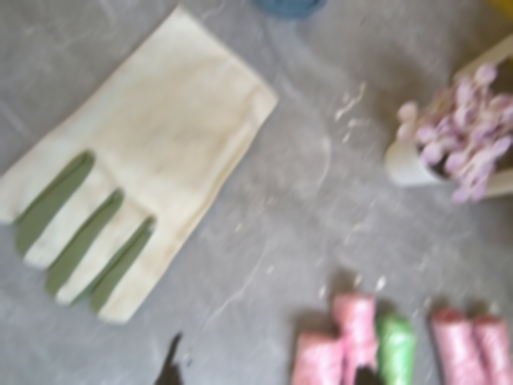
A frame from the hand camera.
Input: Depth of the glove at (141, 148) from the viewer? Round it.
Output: ~25 cm
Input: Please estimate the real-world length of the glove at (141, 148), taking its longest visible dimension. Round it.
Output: ~25 cm
